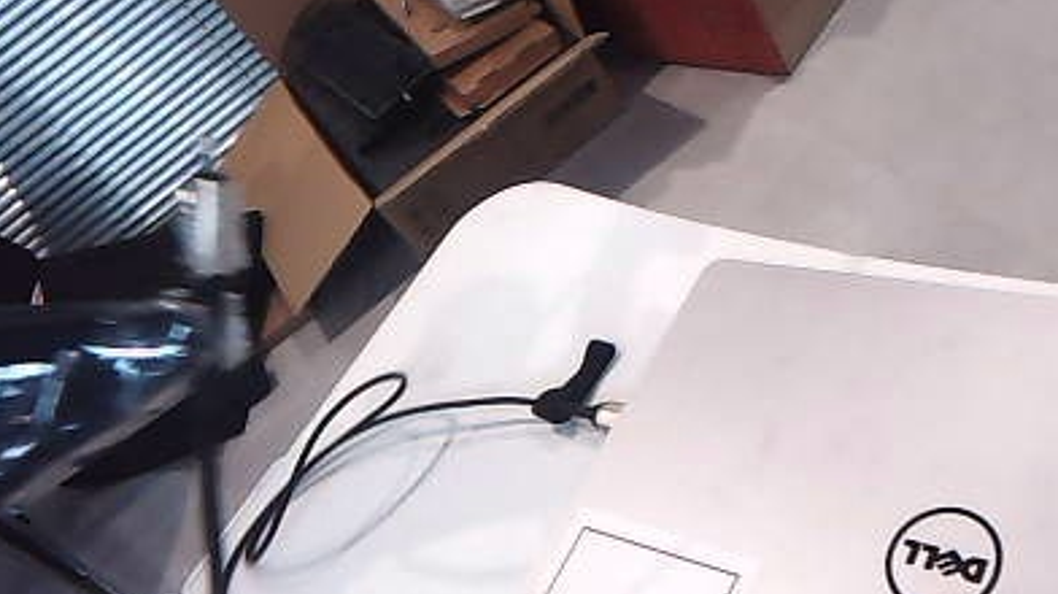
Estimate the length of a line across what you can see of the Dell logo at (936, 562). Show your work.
Real size: about 3.8 cm
Edges: (886, 562), (999, 562)
Size in pixels = 999 - 886 = 113 px
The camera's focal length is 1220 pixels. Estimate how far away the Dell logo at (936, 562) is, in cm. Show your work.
Distance = focal length * real size / size in pixels = 1220 * 3.8 / 113 = 41.0 cm
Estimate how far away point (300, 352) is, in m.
1.861
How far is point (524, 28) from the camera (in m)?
1.885
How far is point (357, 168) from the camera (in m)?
1.900
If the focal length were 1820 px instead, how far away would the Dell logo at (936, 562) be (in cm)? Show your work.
Distance = focal length * real size / size in pixels = 1820 * 3.8 / 113 = 61.2 cm
